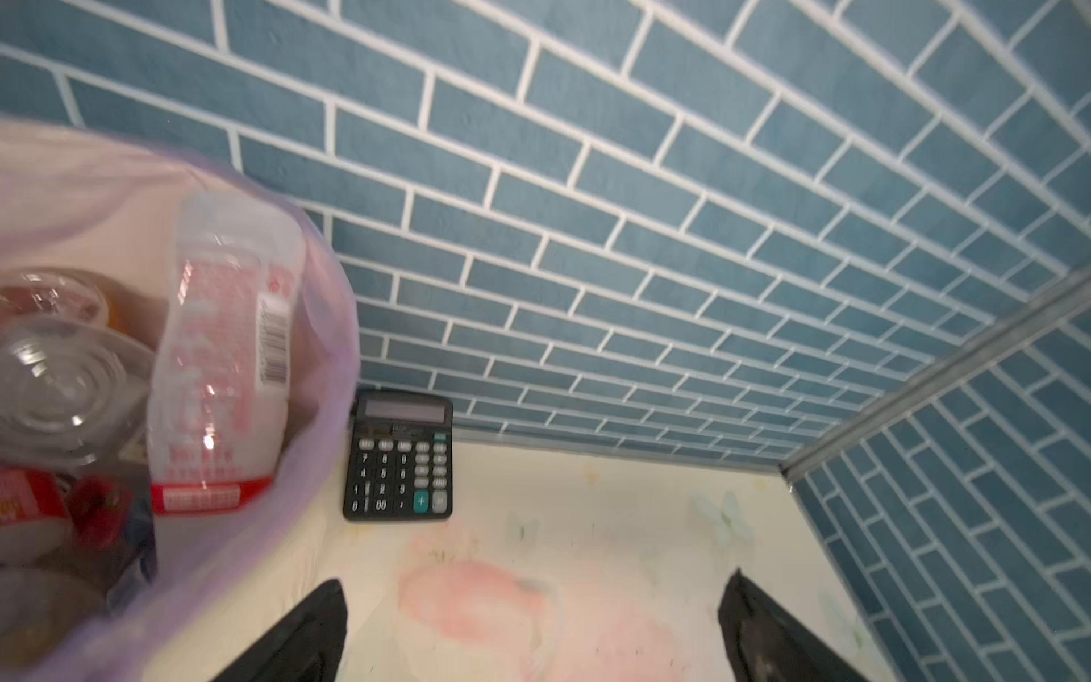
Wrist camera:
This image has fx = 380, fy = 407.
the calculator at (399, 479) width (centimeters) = 11.8
